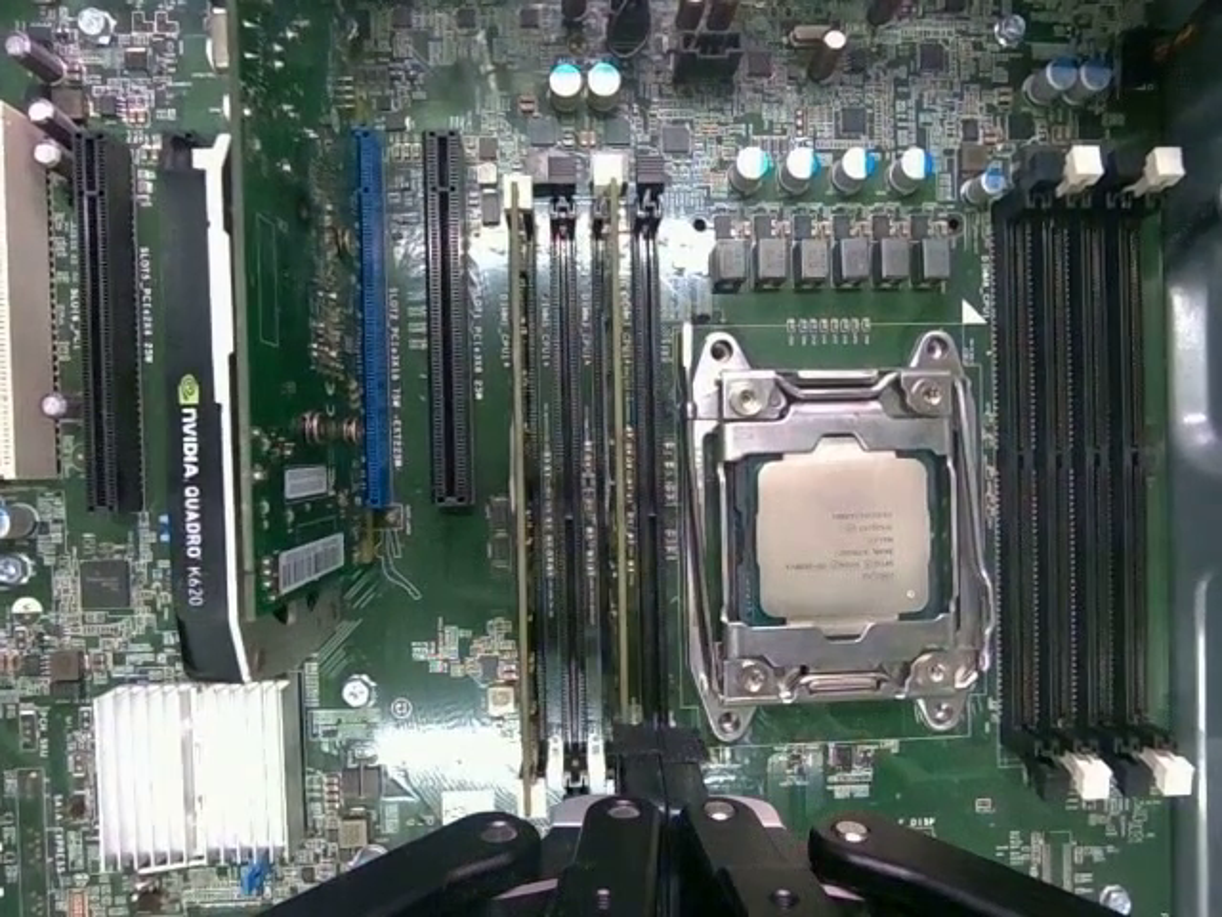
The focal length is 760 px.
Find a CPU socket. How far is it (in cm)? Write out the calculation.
Location: (844, 539)
Opposite edges: (685, 534), (982, 522)
Size in pixels = sqrt((982 - 685)^2 + (534 - 522)^2) = 297 px
Actual size ≈ 7.6 cm
Depth = focal length * actual size / size in pixels = 760 * 7.6 / 297 = 19.4 cm
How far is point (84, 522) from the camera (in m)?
0.185
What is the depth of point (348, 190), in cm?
16.8
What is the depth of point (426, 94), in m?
0.188
